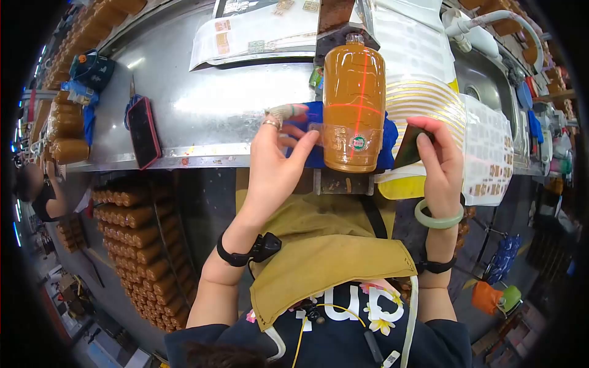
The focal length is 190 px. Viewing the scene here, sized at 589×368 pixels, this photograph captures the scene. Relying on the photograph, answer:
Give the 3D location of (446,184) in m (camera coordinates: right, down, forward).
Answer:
(0.166, 0.008, 0.168)

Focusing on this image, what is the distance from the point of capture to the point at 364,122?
0.206m

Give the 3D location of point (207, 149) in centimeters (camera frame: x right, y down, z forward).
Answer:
(-18.2, -5.6, 33.4)

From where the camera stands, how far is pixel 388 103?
0.298 m

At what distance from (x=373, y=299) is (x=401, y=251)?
70 millimetres

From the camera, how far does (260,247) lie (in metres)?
0.297

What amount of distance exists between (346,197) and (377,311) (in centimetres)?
30.1

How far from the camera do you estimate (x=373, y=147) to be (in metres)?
0.226

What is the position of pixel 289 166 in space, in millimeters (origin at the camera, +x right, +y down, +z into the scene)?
(-13, -14, 223)

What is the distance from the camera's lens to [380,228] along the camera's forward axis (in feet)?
1.321

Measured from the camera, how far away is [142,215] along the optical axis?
0.714 m

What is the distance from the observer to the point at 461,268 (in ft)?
3.658

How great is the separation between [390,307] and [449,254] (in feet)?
0.429

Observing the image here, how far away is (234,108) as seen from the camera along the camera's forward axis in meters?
0.326

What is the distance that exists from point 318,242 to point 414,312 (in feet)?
0.559

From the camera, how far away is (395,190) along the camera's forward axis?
1.074ft
